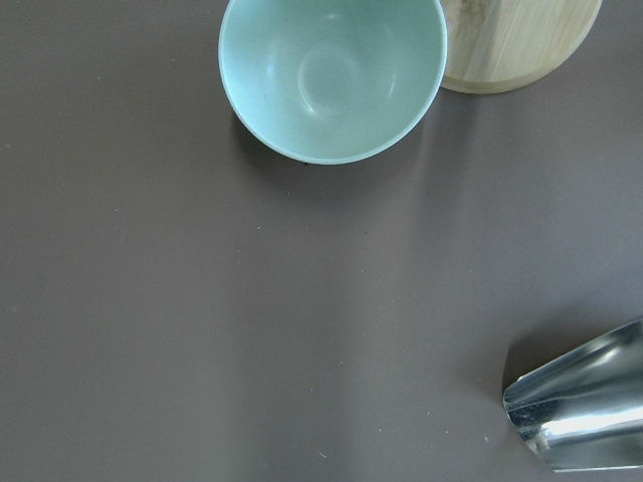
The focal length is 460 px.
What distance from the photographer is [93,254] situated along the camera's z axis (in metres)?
0.356

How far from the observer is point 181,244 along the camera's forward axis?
1.140 feet

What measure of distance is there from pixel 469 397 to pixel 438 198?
0.471 ft

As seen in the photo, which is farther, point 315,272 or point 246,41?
point 315,272

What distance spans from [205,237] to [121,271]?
0.072 meters

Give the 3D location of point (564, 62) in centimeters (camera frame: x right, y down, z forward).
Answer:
(16.2, -11.9, 31.1)

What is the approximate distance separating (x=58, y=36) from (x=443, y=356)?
37.1 centimetres

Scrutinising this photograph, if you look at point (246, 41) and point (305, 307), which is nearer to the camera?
point (246, 41)

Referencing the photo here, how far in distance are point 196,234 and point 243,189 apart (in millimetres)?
49

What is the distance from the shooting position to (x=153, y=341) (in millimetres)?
355

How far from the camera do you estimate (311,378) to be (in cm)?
34.3

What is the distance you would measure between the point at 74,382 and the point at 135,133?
20.0cm

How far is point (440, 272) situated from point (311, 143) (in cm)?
12.7

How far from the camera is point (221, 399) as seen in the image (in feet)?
1.153

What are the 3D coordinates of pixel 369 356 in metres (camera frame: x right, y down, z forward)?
(0.034, 0.085, 0.337)

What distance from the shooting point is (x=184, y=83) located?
34.0cm

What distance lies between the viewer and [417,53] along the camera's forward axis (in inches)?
11.25

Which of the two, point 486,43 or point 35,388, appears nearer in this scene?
point 486,43

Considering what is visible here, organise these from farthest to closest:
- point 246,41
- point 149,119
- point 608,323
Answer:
point 149,119, point 608,323, point 246,41

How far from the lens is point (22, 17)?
1.150 ft

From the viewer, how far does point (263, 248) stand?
34.1 cm

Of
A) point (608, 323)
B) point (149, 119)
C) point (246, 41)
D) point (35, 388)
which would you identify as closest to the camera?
point (246, 41)

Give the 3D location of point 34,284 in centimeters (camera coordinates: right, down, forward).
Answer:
(-22.5, 3.5, 36.2)
